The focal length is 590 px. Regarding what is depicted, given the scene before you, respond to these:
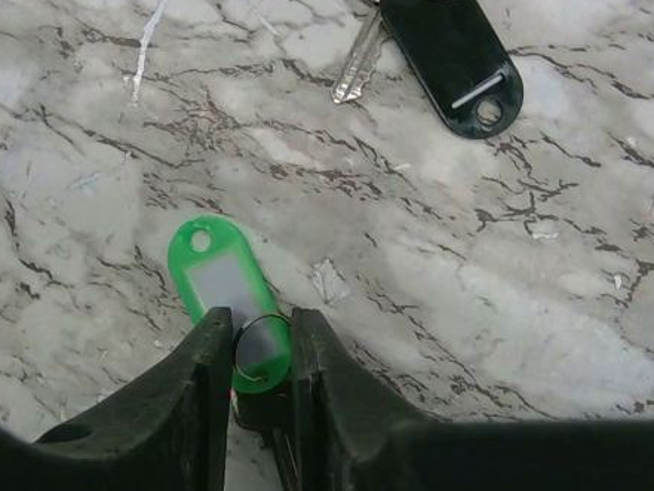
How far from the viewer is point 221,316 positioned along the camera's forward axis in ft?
0.445

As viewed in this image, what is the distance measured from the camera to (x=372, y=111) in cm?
15.3

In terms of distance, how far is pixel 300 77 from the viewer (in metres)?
0.154

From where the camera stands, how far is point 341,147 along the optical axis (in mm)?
154

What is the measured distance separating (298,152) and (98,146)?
5.5 centimetres

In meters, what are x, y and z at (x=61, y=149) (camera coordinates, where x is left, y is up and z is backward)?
(0.073, 0.027, -0.156)

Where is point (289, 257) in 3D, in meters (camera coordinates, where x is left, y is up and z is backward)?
(0.010, -0.003, -0.154)

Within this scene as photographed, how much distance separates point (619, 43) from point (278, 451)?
0.136 m

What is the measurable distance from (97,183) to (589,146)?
5.09 inches

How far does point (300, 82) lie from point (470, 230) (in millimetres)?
59

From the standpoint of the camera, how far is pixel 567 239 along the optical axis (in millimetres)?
151

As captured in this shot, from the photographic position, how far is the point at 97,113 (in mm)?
156

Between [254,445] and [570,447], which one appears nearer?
[570,447]

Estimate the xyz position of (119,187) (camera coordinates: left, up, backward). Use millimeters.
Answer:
(57, 16, -156)

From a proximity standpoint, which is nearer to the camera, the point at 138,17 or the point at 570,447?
the point at 570,447

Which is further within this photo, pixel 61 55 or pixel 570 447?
pixel 61 55

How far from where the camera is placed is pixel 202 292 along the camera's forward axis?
0.498ft

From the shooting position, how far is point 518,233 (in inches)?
5.97

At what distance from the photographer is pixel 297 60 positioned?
0.154 meters

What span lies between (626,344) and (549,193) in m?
0.043

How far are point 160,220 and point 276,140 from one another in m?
0.038
